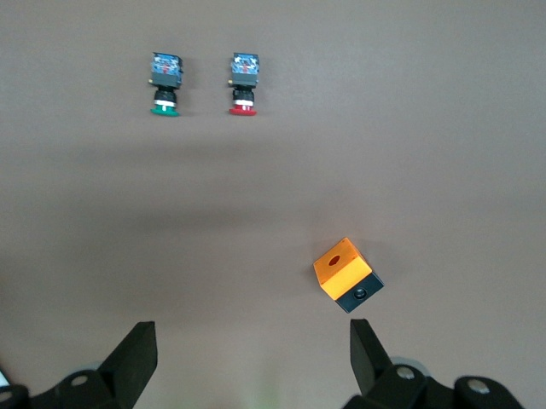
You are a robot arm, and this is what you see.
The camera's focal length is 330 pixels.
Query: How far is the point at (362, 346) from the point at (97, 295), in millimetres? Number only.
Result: 549
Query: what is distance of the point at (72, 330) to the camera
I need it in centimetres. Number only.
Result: 56.9
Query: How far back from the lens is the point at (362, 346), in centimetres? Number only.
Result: 12.6
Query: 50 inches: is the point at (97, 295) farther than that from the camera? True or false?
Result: false
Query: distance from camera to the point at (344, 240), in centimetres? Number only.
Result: 53.5
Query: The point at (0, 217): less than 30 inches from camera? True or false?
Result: true
